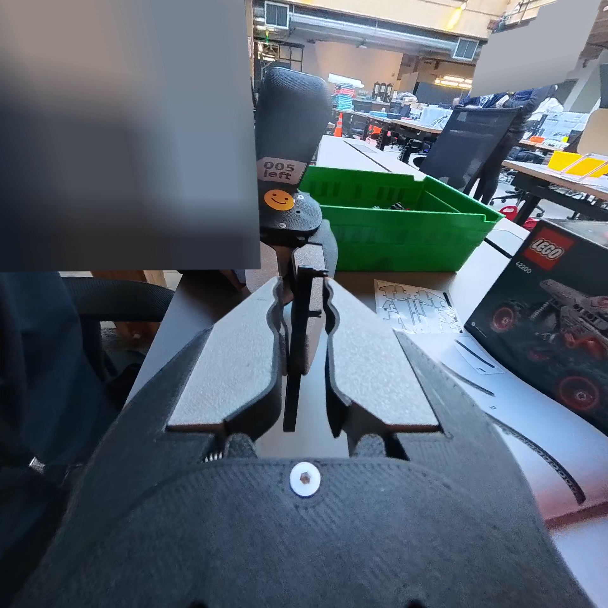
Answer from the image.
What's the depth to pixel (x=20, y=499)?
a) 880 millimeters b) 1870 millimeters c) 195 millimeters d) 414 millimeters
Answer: c)
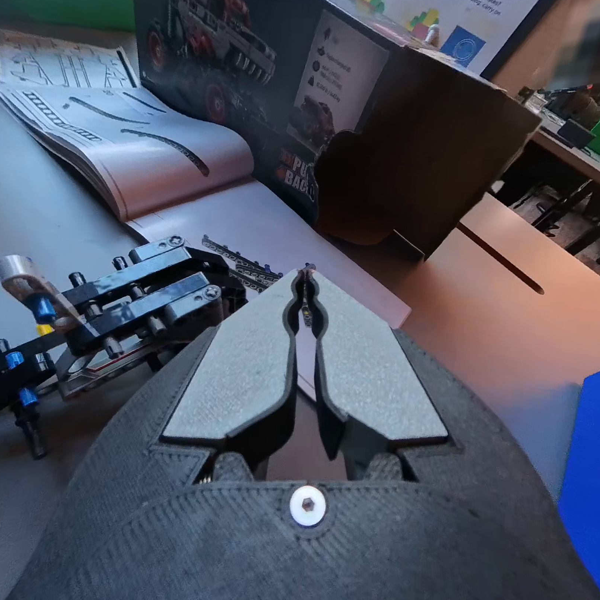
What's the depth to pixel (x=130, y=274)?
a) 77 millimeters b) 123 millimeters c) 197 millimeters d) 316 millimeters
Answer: b)
